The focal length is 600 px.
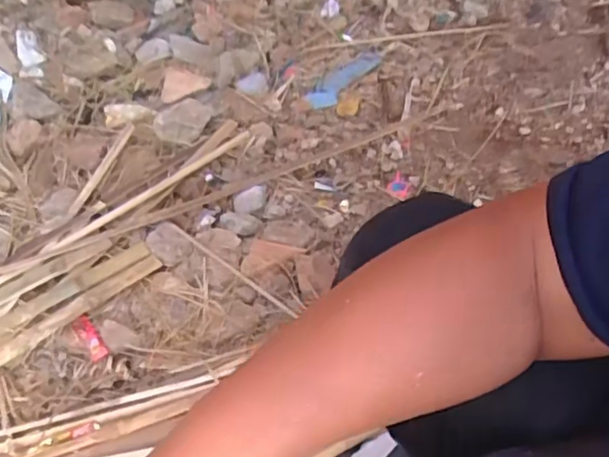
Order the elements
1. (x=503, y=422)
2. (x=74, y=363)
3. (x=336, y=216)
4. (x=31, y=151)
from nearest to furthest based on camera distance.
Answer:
1. (x=503, y=422)
2. (x=74, y=363)
3. (x=336, y=216)
4. (x=31, y=151)

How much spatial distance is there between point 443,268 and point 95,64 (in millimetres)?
1018

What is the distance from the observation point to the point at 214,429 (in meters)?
0.314

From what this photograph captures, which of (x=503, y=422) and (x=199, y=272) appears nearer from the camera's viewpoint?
(x=503, y=422)

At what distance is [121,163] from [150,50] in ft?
0.906

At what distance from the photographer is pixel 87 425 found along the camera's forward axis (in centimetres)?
75.7

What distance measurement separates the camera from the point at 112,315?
35.18 inches

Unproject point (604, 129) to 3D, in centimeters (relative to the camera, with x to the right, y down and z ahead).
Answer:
(50.9, -16.7, 101.9)

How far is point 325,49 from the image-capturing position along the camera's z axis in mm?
1179

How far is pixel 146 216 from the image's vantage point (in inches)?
36.94

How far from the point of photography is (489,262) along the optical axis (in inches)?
12.95

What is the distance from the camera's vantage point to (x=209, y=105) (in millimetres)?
1089

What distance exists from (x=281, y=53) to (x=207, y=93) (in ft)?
0.595

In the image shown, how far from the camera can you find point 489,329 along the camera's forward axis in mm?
332

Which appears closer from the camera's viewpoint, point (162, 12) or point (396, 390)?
point (396, 390)

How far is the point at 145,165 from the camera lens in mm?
1006

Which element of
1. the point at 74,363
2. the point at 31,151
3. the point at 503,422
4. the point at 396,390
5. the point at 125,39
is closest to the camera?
the point at 396,390

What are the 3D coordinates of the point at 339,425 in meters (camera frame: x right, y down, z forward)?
(0.019, 0.106, 0.318)

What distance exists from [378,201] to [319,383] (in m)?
0.660

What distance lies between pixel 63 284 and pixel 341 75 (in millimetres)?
611

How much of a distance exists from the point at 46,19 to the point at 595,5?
1.105 m

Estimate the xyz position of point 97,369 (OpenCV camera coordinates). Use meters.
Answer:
(-0.287, 0.197, 0.841)

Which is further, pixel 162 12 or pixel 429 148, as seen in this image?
pixel 162 12
